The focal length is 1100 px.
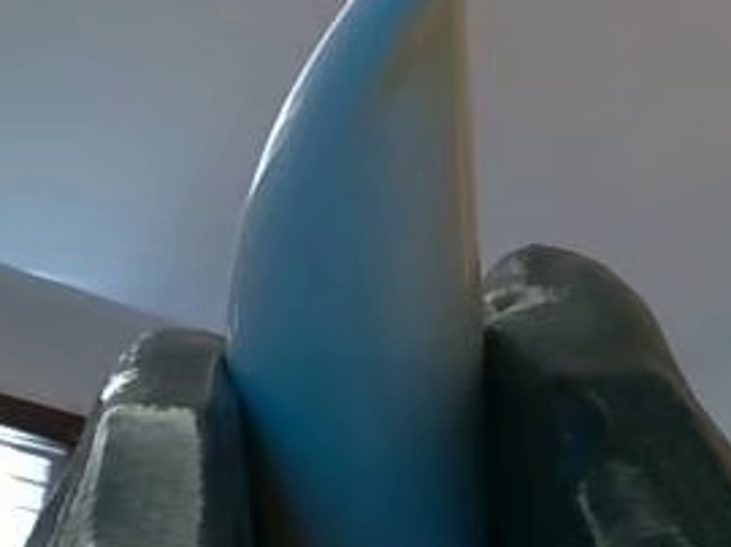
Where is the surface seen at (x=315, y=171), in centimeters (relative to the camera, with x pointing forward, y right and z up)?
(7.9, -0.4, 0.7)

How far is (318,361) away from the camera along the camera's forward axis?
0.259 feet

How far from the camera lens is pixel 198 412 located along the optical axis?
7.1 centimetres

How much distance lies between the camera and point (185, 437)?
0.068 m

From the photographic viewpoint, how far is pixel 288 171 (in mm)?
79

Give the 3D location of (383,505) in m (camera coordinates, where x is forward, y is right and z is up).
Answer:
(0.080, 0.001, -0.017)

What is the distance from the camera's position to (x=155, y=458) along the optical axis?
6.6 centimetres

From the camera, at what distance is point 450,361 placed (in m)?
0.081

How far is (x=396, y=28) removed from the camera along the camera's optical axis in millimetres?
79

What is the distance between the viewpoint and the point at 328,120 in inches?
3.10

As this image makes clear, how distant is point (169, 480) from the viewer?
0.212 ft

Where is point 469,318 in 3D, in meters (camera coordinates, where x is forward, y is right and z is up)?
(0.083, 0.007, -0.003)
